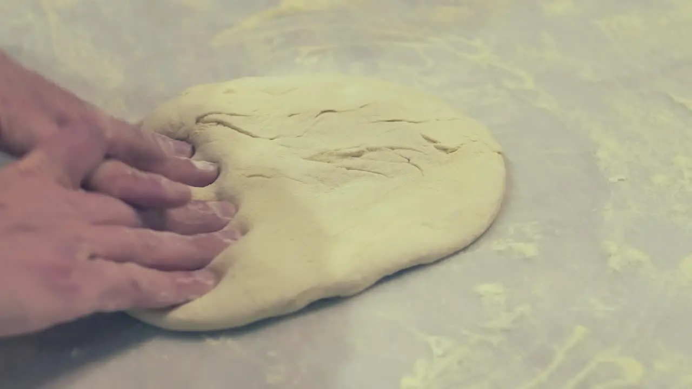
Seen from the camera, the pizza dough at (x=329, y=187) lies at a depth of 19 inches.
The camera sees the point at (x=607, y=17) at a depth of 24 inches.
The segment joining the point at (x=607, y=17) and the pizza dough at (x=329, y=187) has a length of 10 inches.
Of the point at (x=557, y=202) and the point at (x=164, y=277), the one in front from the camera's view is the point at (x=164, y=277).
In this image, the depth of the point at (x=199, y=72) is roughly 23 inches.
